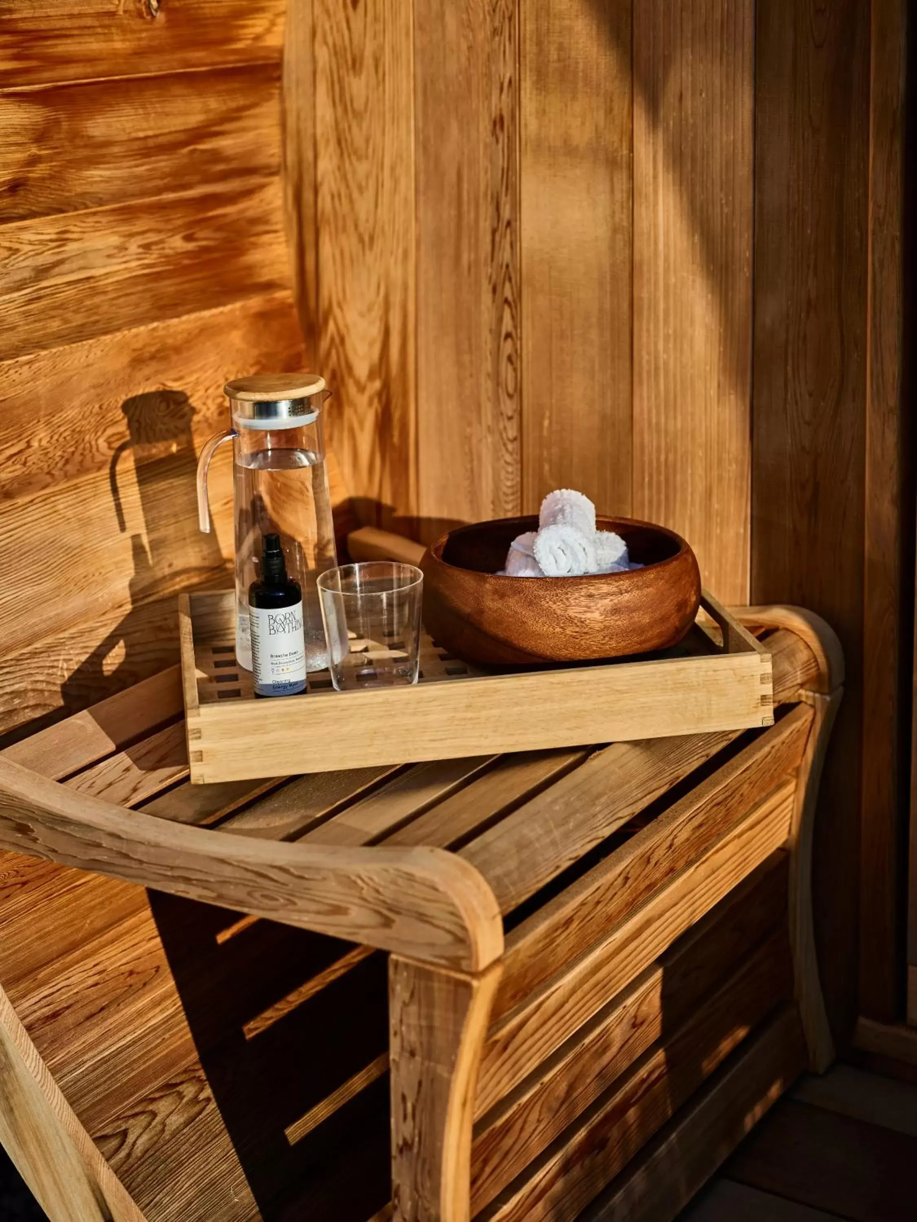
**Question:** depth from camera for the horizontal wood plank at x=625, y=952
**Answer:** 1.70 m

**Question:** Among the wooden tray and the glass carafe, which one is larger lengthwise?
**Answer:** the wooden tray

**Question:** Verify: width of the glass carafe > 0.05 m?
**Answer:** yes

**Question:** gripper aperture needed for the drinking glass?
**Answer:** 0.08 m

